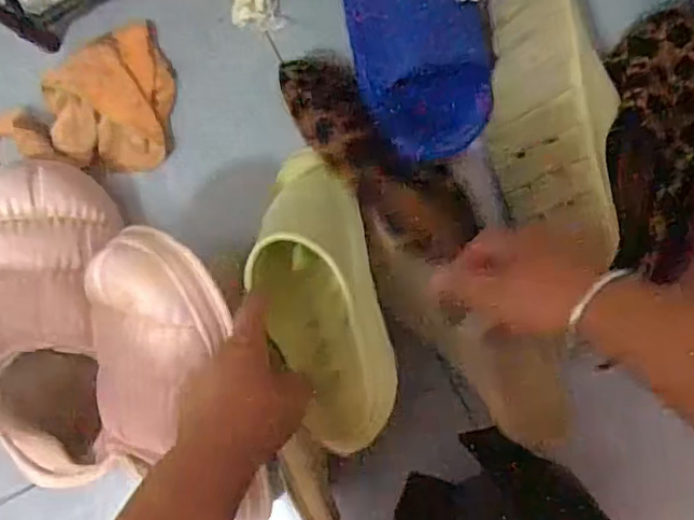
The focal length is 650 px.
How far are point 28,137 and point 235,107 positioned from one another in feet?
0.605

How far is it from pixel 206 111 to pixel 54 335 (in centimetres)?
24.8

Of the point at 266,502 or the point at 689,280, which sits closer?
the point at 689,280

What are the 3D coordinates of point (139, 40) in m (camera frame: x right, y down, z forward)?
(-0.186, -0.196, 0.601)

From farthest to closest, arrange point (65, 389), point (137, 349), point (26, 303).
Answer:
point (65, 389)
point (26, 303)
point (137, 349)

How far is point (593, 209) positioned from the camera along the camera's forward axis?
492 mm

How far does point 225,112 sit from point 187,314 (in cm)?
26.4

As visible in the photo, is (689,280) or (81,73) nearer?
(689,280)

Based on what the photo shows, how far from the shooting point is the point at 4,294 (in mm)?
522

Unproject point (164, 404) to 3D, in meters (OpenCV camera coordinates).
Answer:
(-0.127, 0.101, 0.455)

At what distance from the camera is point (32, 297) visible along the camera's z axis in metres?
0.530

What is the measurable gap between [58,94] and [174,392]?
0.306m

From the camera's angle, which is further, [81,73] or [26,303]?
[81,73]

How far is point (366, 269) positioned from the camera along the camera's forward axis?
1.571ft

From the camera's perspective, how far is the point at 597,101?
1.610ft

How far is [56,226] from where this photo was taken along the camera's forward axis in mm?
550

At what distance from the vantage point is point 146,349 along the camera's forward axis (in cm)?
45.4

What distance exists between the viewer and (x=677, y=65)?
51.5 cm

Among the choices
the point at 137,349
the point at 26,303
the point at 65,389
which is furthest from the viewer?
the point at 65,389

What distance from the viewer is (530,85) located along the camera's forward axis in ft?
1.697

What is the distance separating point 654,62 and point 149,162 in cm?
44.6

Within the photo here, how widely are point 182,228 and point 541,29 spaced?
372 millimetres

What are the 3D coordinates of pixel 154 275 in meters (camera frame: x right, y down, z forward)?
(-0.130, 0.011, 0.445)
